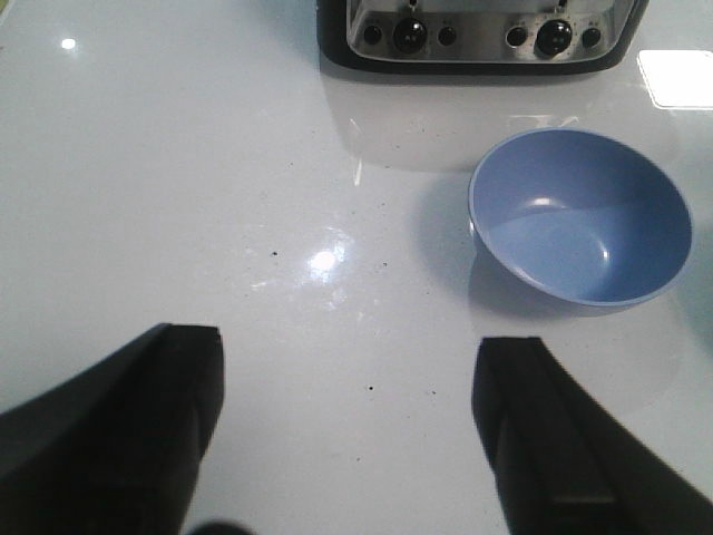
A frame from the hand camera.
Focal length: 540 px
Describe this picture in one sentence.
A blue bowl sits on a shiny, pale tabletop in front of a dark-edged metallic appliance with knobs, with two blurry black gripper fingers in the foreground.
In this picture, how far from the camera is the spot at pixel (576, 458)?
77 mm
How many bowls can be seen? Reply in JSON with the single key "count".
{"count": 1}
